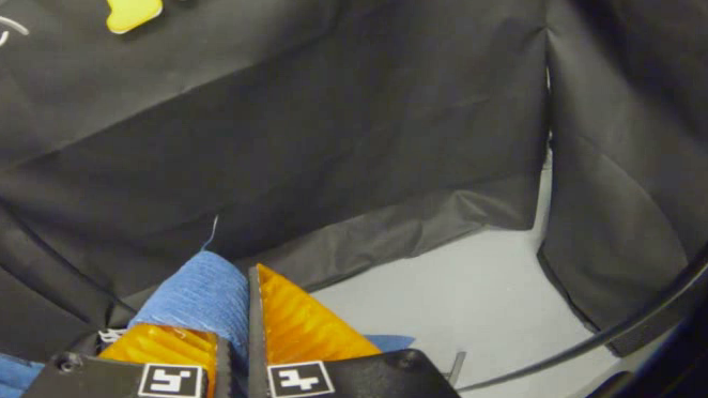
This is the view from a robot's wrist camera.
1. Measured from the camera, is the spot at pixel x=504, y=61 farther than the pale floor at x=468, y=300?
no
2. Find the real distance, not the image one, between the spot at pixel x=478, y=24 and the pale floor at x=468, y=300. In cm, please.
97.2 cm
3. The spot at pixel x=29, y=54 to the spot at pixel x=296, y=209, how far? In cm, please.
82.0 cm
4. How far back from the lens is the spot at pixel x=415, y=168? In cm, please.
107.3 cm
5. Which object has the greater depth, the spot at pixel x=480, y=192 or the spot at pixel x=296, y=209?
the spot at pixel x=480, y=192
